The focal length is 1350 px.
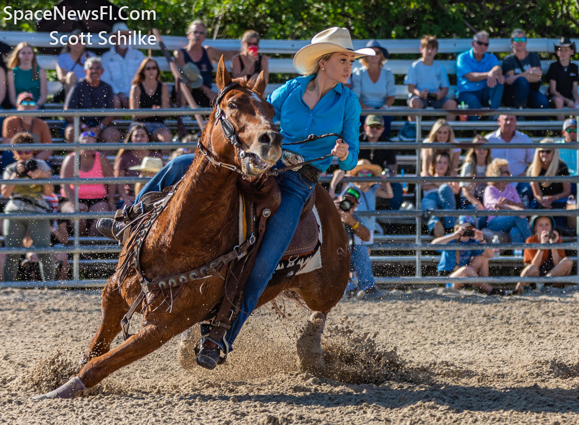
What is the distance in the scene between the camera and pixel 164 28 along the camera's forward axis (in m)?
26.1

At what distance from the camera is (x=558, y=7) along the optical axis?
83.4ft

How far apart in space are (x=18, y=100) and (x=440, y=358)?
25.3 ft

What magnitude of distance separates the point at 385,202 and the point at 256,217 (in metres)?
7.82

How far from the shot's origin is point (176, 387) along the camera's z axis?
7855 mm

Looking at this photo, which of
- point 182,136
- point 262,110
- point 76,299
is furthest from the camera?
point 182,136

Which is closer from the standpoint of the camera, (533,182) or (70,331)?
(70,331)

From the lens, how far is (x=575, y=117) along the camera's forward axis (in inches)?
700

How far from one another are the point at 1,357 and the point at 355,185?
5751 mm

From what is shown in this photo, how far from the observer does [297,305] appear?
1016cm

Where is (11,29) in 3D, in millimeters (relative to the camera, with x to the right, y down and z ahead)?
(-5275, -3477, 25594)

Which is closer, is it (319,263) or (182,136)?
(319,263)

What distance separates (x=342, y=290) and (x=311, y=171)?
1339 millimetres

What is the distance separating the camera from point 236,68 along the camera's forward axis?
17.1 m

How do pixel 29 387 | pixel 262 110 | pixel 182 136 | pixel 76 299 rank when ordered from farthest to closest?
pixel 182 136, pixel 76 299, pixel 29 387, pixel 262 110

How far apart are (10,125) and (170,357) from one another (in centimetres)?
632

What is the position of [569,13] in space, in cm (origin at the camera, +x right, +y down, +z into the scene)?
(531, -377, 2555)

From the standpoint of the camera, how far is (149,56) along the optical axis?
16.4 m

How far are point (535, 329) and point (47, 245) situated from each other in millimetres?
5250

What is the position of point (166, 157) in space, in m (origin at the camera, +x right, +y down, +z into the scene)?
(-1.34, -0.61, 14.73)

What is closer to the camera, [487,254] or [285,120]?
[285,120]

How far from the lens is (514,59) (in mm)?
18844

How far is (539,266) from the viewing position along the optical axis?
15.0 m
